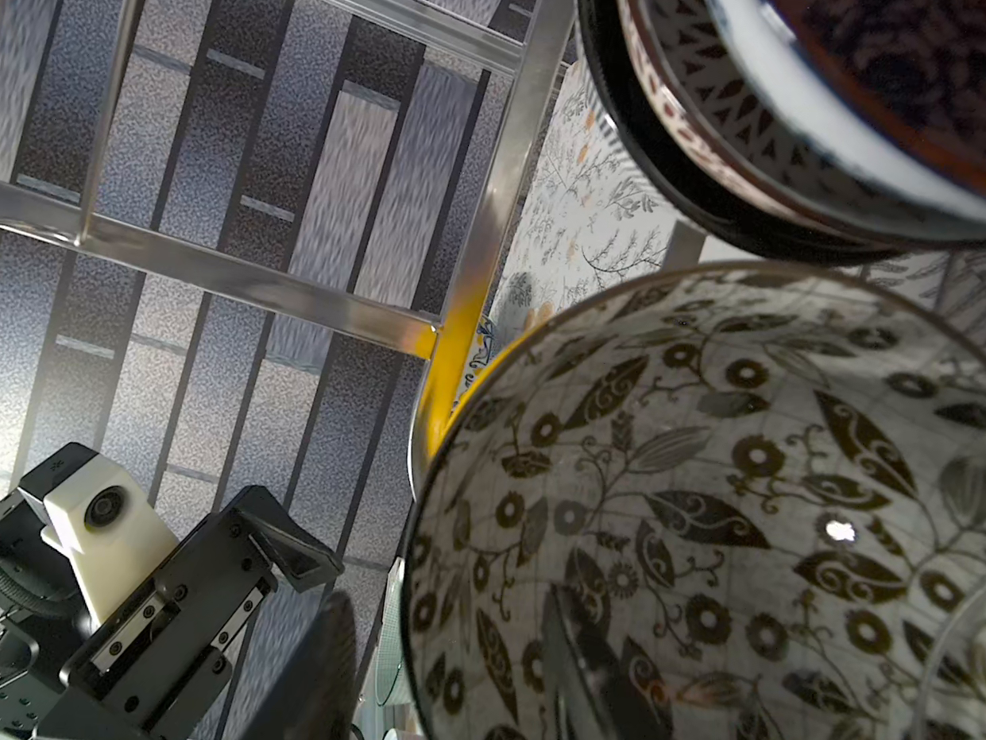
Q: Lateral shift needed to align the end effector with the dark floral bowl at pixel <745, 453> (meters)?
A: right 0.073 metres
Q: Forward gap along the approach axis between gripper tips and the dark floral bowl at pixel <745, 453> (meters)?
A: 0.041 metres
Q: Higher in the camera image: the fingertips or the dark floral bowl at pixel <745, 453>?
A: the dark floral bowl at pixel <745, 453>
